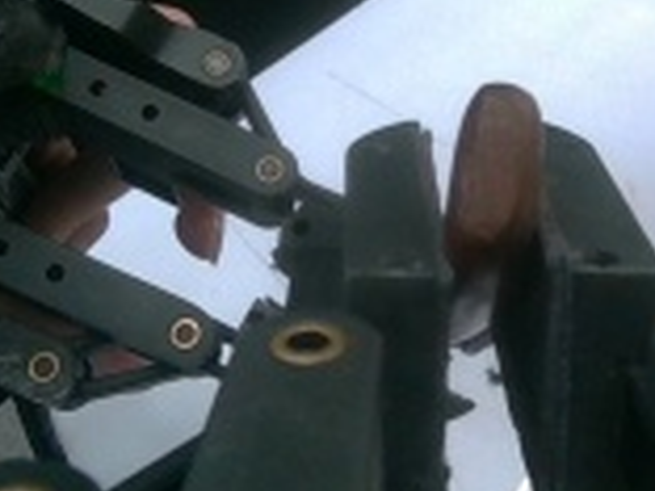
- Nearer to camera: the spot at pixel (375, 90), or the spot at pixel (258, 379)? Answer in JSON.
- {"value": "spot at pixel (258, 379)"}
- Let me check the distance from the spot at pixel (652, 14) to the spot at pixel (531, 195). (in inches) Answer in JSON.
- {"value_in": 14}
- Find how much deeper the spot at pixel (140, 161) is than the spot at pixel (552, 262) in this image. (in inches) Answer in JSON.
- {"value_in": 4}
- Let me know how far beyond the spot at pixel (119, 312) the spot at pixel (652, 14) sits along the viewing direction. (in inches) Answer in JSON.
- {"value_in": 9}
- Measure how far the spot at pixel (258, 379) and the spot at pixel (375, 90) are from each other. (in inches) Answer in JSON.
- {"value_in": 16}
